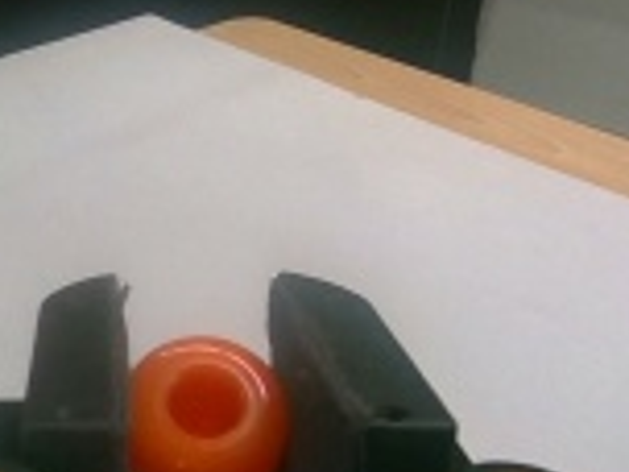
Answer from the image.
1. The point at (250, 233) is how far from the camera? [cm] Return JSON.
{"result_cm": 39.6}
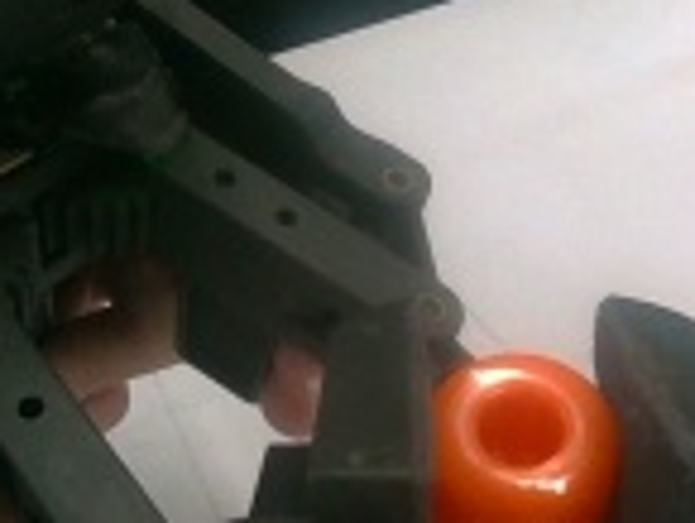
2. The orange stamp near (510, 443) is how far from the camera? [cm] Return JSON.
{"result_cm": 8.4}
